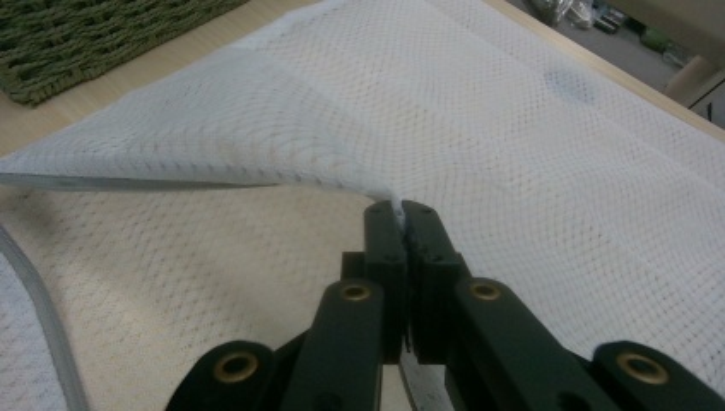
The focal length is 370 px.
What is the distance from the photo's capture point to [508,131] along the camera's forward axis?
0.280m

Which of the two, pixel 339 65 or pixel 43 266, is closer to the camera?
pixel 43 266

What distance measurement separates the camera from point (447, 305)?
7.5 cm

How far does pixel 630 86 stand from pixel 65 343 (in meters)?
0.464

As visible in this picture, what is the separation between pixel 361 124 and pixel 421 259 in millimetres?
187

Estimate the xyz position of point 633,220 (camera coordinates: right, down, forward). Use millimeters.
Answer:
(188, 10, 256)

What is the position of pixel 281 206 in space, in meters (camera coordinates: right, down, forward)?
(-0.045, 0.001, 0.210)

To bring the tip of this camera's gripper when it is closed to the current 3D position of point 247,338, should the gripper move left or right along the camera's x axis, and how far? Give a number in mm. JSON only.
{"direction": "left", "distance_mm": 61}

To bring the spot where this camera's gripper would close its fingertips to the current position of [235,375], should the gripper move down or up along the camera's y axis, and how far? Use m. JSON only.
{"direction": "down", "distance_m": 0.018}

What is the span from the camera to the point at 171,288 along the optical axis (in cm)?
17.5

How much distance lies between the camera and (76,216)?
0.184m

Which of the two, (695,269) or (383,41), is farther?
(383,41)

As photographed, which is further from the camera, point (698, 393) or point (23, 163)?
point (23, 163)

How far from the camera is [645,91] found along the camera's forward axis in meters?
0.354

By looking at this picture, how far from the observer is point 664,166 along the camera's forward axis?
11.48 inches

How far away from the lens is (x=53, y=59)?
0.211 meters

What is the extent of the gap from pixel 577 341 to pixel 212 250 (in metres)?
0.199

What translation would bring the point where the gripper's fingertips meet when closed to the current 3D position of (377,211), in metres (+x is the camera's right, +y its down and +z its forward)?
(-0.004, -0.005, -0.005)

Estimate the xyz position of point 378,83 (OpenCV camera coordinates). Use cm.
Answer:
(1.3, -9.2, 27.9)

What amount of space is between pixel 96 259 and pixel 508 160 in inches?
9.95

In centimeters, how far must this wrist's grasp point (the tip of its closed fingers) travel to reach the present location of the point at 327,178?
2.7

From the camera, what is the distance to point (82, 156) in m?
0.133

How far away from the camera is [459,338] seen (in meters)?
0.070

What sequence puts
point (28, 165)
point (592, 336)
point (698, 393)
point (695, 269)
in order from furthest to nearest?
point (695, 269) > point (592, 336) > point (28, 165) > point (698, 393)

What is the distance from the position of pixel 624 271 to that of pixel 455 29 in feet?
0.793

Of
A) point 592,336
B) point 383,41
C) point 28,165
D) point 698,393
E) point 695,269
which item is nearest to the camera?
point 698,393

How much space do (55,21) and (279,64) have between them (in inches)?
5.02
